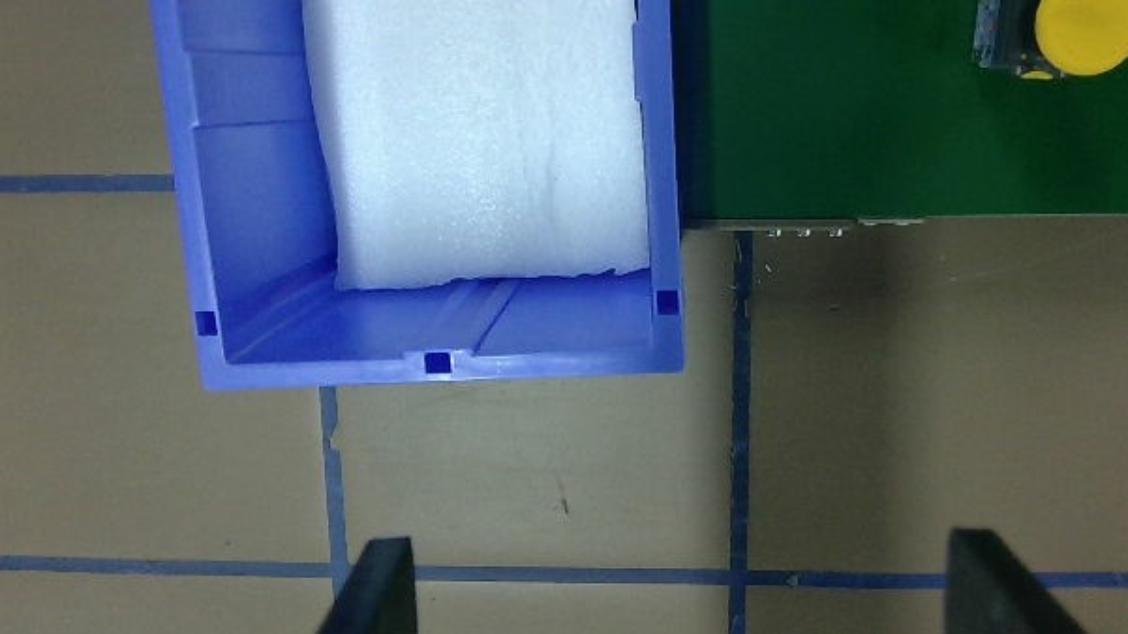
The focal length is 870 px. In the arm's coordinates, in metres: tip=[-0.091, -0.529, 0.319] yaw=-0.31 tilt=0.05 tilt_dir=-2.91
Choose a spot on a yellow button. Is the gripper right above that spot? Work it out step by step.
Yellow button: at (1091, 19)
Where the gripper would land: (660, 323)
Offset right in the picture ≈ 0.157 m
Offset up in the picture ≈ 0.112 m
Picture right, in the arm's axes = (cos(yaw), sin(yaw)) = (cos(-0.31), sin(-0.31)) = (0.952, -0.305)
Picture up, in the arm's axes = (-sin(yaw), cos(yaw)) = (0.305, 0.952)
Move = offset right · picture right + offset up · picture up = 0.157 · (0.952, -0.305) + 0.112 · (0.305, 0.952) = (0.184, 0.059) m
Goal = tip + move = (-0.091, -0.529) + (0.184, 0.059) = (0.093, -0.470) m
Distance to move = √(0.184² + 0.059²) = 0.193 m
Lined up (within 0.02 m)? 0.193 ≥ 0.02, so no
